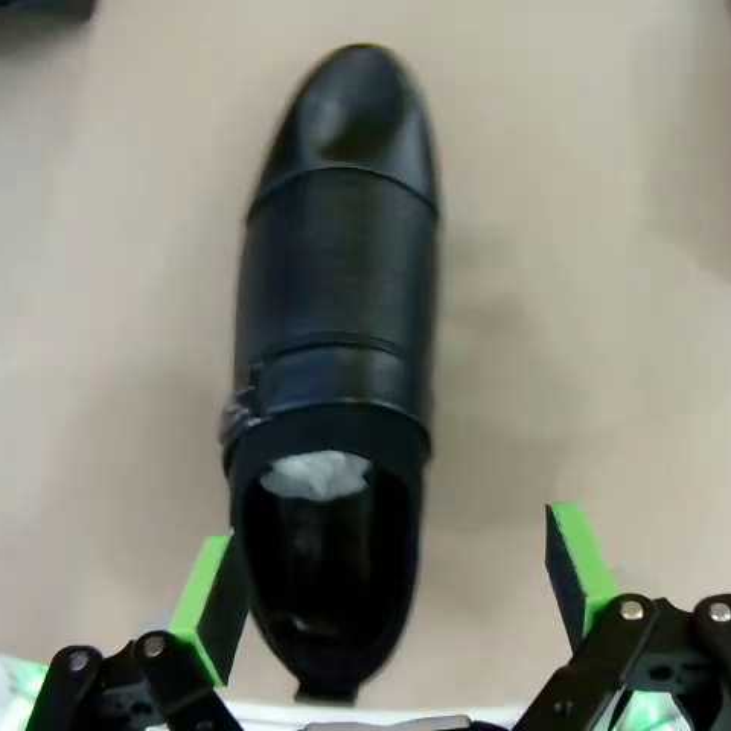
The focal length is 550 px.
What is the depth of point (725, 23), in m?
0.25
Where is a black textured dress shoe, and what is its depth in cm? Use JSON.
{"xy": [326, 418], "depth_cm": 18.0}
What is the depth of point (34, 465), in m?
0.27
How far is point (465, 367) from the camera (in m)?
0.27
